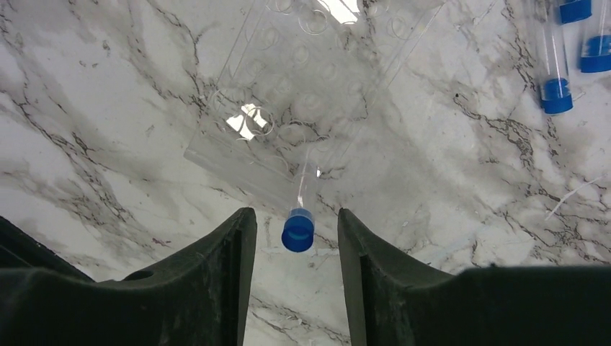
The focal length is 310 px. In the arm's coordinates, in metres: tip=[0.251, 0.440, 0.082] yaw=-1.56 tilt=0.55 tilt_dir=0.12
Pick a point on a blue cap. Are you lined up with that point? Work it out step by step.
Blue cap: at (297, 232)
Spot straight below the gripper: (296, 214)
Error right in the image ≈ 0.003 m
Error up in the image ≈ 0.004 m
Image right, in the arm's axes = (cos(yaw), sin(yaw)) = (cos(-1.56), sin(-1.56)) = (0.011, -1.000)
Image up, in the arm's axes = (-sin(yaw), cos(yaw)) = (1.000, 0.011)
Move = error right × image right + error up × image up = 0.003 × (0.011, -1.000) + 0.004 × (1.000, 0.011) = (0.004, -0.003) m
New position = tip + move = (0.251, 0.440) + (0.004, -0.003) = (0.255, 0.437) m
Distance to move = √(0.004² + (-0.003)²) = 0.005 m
Lined up (within 0.02 m)? 0.005 < 0.02, so yes
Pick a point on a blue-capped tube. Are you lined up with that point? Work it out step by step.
Blue-capped tube: at (552, 48)
Spot straight below the gripper: (296, 214)
Error right in the image ≈ 0.134 m
Error up in the image ≈ 0.075 m
Image right, in the arm's axes = (cos(yaw), sin(yaw)) = (cos(-1.56), sin(-1.56)) = (0.011, -1.000)
Image up, in the arm's axes = (-sin(yaw), cos(yaw)) = (1.000, 0.011)
Move = error right × image right + error up × image up = 0.134 × (0.011, -1.000) + 0.075 × (1.000, 0.011) = (0.076, -0.133) m
New position = tip + move = (0.251, 0.440) + (0.076, -0.133) = (0.327, 0.307) m
Distance to move = √(0.076² + (-0.133)²) = 0.153 m
Lined up (within 0.02 m)? 0.153 ≥ 0.02, so no
